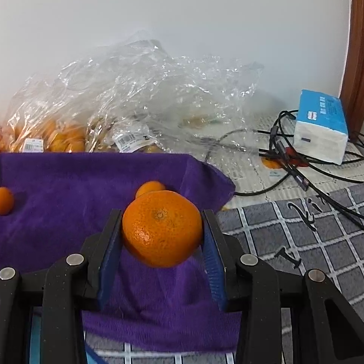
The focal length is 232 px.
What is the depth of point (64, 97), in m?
0.36
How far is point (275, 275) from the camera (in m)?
0.07
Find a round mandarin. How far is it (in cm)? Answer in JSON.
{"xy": [162, 234], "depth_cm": 9.7}
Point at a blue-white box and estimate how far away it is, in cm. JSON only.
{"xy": [323, 127], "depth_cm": 27.0}
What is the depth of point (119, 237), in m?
0.10
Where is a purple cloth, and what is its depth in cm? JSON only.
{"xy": [67, 202], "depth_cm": 28.0}
